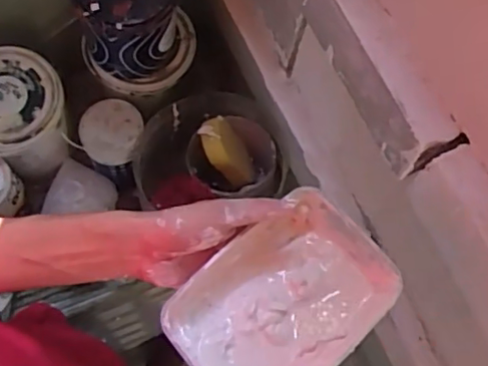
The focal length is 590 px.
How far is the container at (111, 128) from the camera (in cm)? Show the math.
Edge pixels: (111, 98), (111, 165)
True size ≈ 11.3 cm
Apparent size = 165 − 98 = 67 px
Distance from the camera = focal length × true size / apparent size = 590 × 11.3 / 67 = 99.5 cm
